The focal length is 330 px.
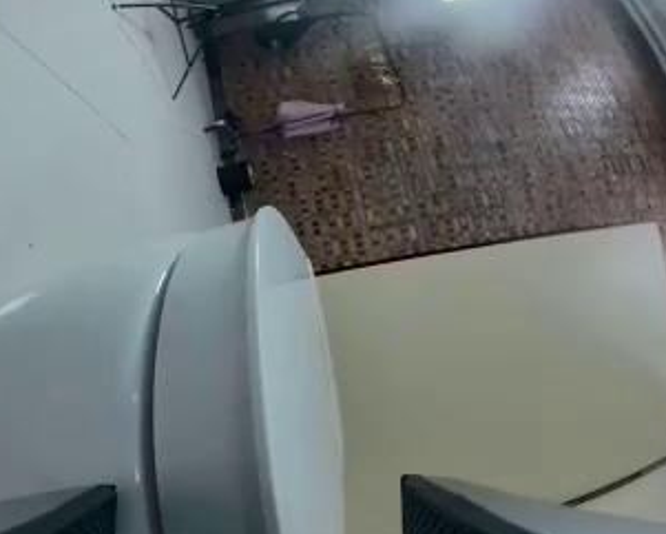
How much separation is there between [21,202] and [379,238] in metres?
2.247

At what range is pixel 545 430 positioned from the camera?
90.4 cm

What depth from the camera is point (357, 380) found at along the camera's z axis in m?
0.909

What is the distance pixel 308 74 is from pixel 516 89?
6.000ft

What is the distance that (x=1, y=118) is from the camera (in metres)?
0.417

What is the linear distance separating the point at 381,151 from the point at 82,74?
219.1 cm

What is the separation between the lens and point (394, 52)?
2798 millimetres

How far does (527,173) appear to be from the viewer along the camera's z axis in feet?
8.775

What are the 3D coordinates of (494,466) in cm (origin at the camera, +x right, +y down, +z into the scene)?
(51.4, 57.4, 88.0)

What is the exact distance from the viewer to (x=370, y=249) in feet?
8.179

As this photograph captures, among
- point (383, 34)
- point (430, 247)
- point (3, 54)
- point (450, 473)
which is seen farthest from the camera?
point (383, 34)

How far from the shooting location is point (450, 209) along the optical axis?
101.39 inches

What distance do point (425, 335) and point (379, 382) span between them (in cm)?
18.5

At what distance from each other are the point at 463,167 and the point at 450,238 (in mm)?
597

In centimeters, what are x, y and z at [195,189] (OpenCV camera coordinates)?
(-69.7, -42.3, 164.9)

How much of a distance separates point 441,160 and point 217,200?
1.719 metres

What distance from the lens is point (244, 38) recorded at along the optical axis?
109.18 inches

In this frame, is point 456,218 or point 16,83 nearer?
point 16,83

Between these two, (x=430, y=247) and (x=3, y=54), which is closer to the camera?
(x=3, y=54)

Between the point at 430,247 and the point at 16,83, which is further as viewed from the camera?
the point at 430,247

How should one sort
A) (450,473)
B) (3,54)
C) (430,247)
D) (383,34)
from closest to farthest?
(3,54) < (450,473) < (430,247) < (383,34)

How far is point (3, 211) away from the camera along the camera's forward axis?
40.3cm

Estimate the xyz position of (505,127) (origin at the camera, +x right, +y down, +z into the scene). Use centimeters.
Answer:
(147.0, -119.1, 273.6)
